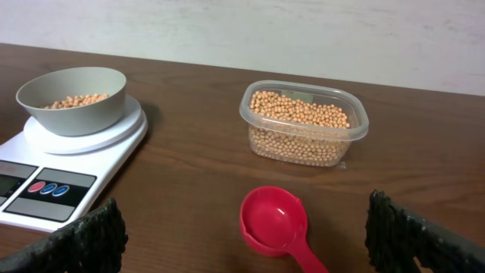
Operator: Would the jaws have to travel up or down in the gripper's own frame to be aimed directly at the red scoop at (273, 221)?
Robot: down
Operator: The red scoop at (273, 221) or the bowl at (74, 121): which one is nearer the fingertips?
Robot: red scoop
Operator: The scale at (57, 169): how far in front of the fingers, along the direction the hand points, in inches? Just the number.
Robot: 6.4
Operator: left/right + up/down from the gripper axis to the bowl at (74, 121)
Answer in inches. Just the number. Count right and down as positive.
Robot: (-7.5, 1.2)
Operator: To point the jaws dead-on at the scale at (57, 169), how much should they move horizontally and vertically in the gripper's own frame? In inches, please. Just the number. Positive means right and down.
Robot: (-8.2, 3.1)
